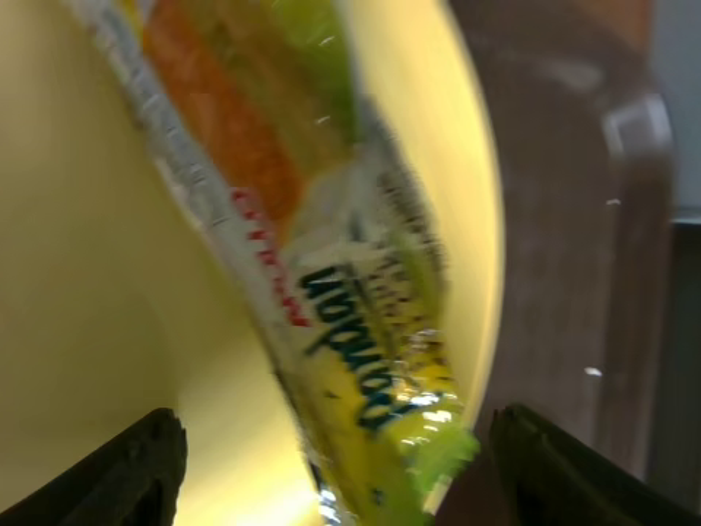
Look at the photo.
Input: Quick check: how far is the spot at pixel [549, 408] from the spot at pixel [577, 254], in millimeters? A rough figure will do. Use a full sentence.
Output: The spot at pixel [549, 408] and the spot at pixel [577, 254] are 60 millimeters apart.
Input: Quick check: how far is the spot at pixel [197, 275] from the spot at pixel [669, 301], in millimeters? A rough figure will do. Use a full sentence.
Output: The spot at pixel [197, 275] and the spot at pixel [669, 301] are 194 millimeters apart.
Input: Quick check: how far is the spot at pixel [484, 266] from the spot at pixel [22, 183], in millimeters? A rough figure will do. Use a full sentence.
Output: The spot at pixel [484, 266] and the spot at pixel [22, 183] are 105 millimeters apart.
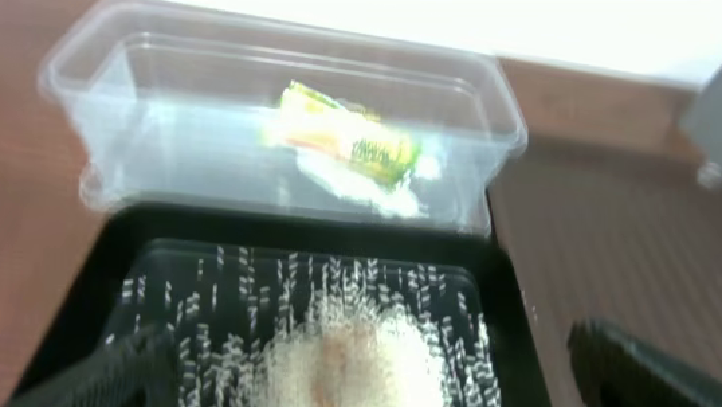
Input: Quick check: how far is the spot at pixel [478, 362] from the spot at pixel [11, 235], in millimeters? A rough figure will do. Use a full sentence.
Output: The spot at pixel [478, 362] and the spot at pixel [11, 235] are 334 millimeters apart.
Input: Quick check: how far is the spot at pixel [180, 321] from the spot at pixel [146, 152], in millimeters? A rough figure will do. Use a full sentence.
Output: The spot at pixel [180, 321] and the spot at pixel [146, 152] are 117 millimeters apart.
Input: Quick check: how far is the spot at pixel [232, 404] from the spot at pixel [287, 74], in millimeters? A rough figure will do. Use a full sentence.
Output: The spot at pixel [232, 404] and the spot at pixel [287, 74] are 272 millimeters apart.
